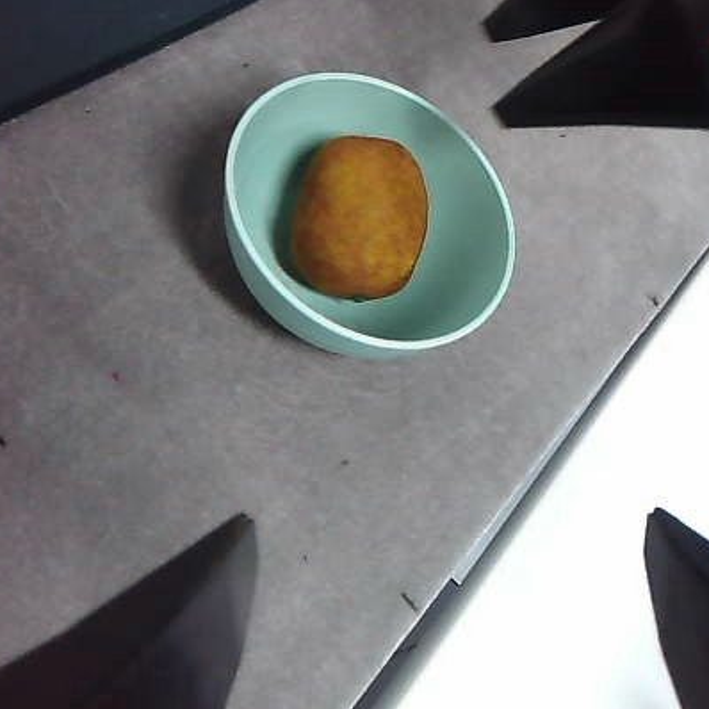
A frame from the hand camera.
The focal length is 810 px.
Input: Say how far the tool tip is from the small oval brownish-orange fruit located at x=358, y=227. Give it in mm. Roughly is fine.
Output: 213 mm
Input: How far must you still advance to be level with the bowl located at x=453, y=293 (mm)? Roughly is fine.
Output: 224 mm
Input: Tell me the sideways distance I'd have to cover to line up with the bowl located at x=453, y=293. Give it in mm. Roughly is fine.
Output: left: 1 mm
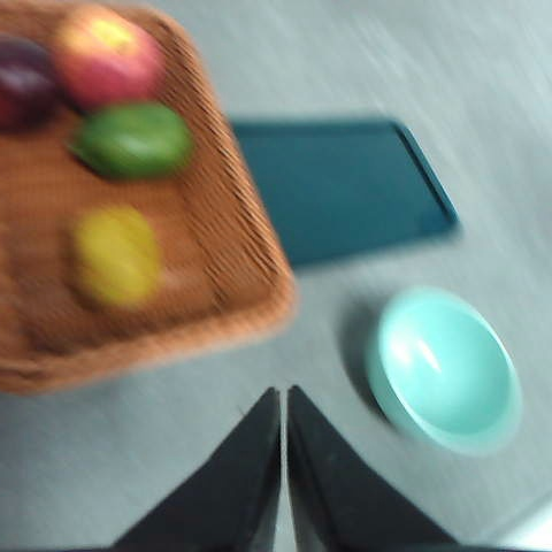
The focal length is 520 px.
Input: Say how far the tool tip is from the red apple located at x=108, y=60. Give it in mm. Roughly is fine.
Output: 328 mm
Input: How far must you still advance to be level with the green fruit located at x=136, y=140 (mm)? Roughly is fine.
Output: 272 mm
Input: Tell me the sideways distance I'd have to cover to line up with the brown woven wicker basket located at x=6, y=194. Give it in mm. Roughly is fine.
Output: left: 192 mm
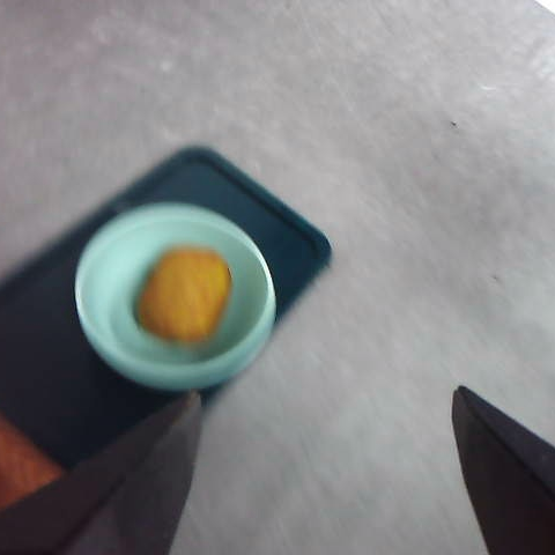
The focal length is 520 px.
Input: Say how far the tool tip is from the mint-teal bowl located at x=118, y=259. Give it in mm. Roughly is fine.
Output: 285 mm
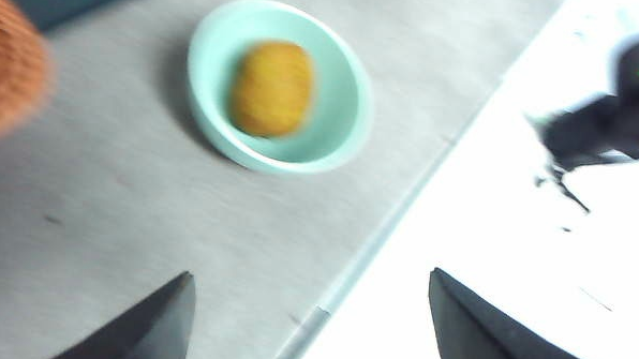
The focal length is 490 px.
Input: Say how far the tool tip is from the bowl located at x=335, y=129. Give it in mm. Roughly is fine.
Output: 224 mm
